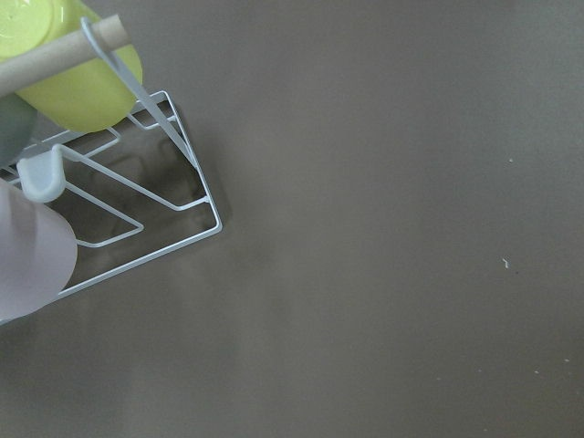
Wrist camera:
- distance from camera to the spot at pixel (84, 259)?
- 0.349m.
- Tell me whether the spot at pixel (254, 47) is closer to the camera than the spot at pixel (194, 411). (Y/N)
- N.
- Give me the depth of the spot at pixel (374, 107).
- 0.369m.
